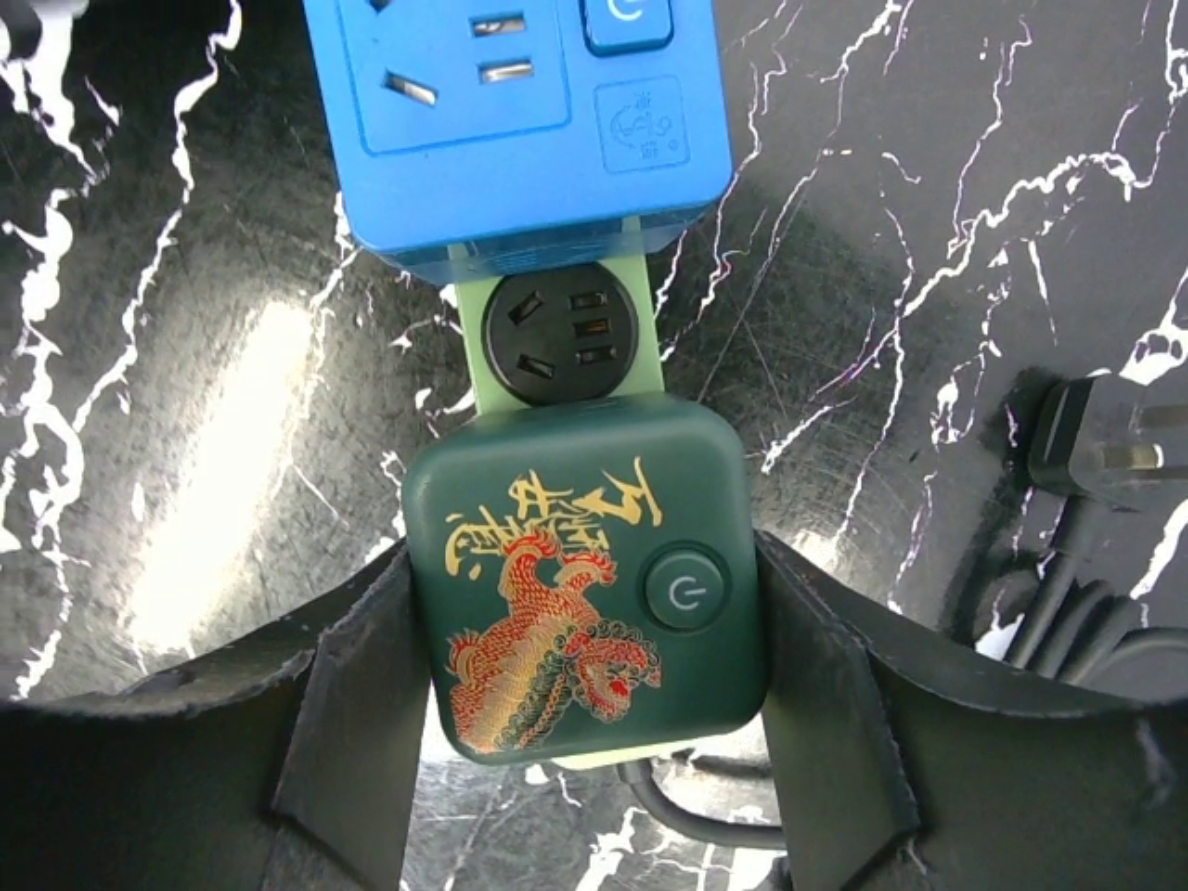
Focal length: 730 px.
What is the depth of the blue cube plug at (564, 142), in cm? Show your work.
Physical span ~ 5.9 cm
Edge pixels: (333, 142), (726, 142)
Span in the image = 726 - 333 = 393 px
Distance = focal length * physical span / span in the image = 730 * 5.9 / 393 = 11.0 cm
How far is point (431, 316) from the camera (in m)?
0.20
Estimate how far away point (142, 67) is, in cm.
18.5
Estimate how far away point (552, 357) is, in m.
0.17
